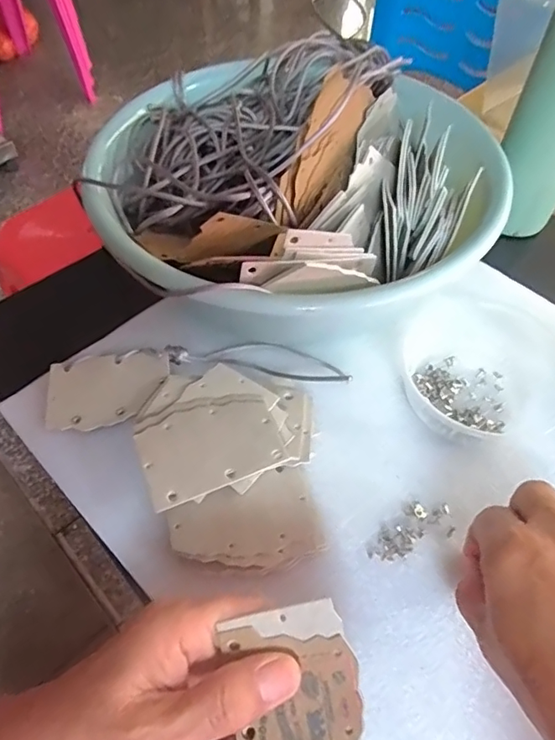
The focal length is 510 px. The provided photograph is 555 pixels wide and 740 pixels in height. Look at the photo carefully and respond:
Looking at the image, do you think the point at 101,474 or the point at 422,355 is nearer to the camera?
the point at 101,474

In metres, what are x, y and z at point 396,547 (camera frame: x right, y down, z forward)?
(0.071, 0.106, 0.305)

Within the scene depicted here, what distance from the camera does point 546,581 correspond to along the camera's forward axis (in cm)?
21.0

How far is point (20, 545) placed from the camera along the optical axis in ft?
3.422

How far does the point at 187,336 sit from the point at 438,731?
293 mm

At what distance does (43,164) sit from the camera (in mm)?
1762

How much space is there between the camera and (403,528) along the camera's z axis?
31.1cm

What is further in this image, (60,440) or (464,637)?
(60,440)

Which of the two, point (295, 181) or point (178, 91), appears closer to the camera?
point (295, 181)

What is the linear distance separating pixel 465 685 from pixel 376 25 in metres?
1.139

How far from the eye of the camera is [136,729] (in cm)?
19.4

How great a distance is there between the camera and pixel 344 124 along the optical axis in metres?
0.374

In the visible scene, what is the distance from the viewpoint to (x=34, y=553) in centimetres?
104.1

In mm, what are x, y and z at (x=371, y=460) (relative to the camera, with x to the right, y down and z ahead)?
(63, 60, 342)

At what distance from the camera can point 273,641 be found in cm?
21.9

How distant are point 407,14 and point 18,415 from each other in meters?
1.035

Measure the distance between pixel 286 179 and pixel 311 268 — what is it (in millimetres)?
95

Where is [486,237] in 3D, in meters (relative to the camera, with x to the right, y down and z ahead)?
(0.134, -0.085, 0.325)

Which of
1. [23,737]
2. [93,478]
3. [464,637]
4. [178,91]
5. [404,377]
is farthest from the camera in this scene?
[178,91]

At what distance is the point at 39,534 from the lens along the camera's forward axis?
3.475 ft

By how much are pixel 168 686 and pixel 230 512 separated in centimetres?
10.7

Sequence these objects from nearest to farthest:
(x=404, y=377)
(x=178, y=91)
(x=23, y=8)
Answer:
(x=404, y=377) < (x=178, y=91) < (x=23, y=8)

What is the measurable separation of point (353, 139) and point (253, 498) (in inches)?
10.97
